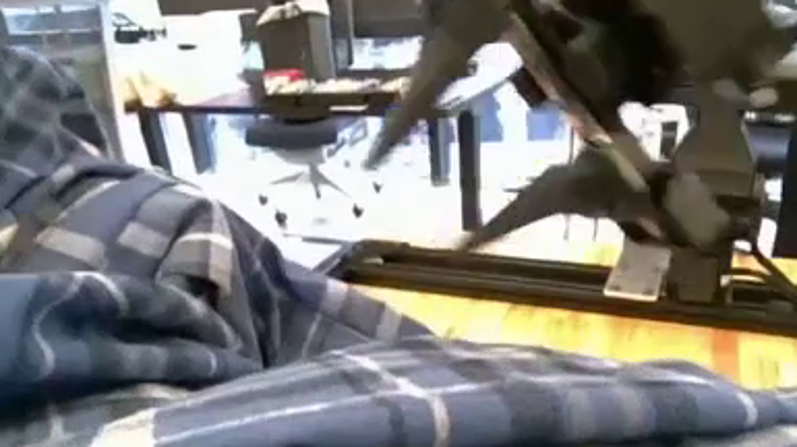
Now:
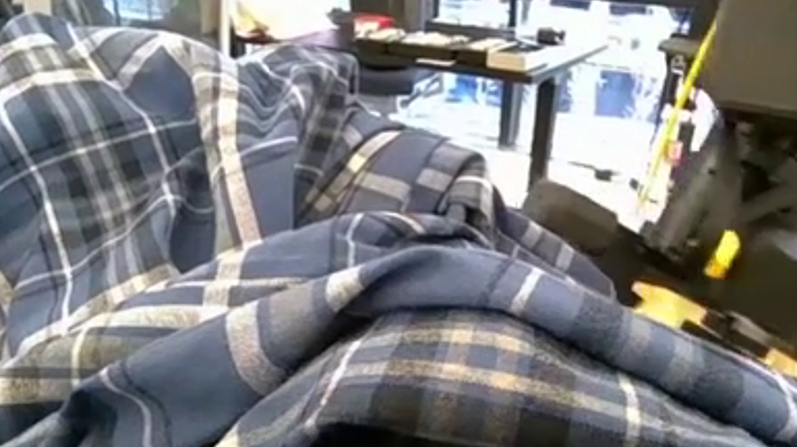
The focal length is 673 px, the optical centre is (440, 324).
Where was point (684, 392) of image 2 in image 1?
on the gripper
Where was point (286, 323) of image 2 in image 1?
moved
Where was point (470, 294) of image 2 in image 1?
moved
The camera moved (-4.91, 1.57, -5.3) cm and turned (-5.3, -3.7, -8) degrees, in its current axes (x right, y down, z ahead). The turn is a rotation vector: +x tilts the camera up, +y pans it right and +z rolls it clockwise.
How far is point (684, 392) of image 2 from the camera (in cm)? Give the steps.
In image 1: it moves with the camera, so can't triangulate
Depth ≈ 8.3 cm
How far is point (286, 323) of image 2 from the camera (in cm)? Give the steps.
In image 1: it moved, so can't triangulate
Depth ≈ 9.3 cm
